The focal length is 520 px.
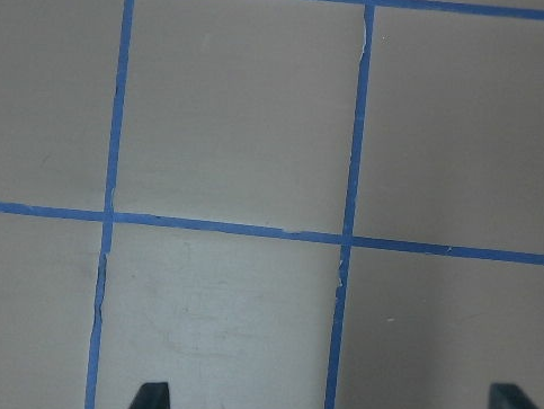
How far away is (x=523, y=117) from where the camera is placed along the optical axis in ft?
1.664

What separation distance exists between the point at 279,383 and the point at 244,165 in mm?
222

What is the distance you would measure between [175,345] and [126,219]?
0.137m

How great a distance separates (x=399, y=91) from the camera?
0.515 m

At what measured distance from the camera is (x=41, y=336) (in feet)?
1.763

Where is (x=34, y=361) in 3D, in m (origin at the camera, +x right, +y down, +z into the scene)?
(-0.243, 0.160, 0.538)

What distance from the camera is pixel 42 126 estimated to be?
53.7 centimetres

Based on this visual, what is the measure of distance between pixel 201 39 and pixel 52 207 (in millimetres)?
227

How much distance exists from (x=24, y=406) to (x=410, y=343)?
1.305ft

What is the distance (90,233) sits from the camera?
535mm

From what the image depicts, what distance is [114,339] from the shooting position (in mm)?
533

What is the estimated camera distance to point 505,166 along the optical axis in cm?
50.8

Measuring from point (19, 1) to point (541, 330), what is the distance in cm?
61.8

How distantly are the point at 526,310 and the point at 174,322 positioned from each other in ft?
1.148

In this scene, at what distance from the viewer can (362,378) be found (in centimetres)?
51.7

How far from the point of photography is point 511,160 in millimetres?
508

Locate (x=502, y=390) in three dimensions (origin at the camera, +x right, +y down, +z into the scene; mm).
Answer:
(61, 49, 136)

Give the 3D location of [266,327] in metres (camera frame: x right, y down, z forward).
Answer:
(-0.006, 0.123, 0.523)
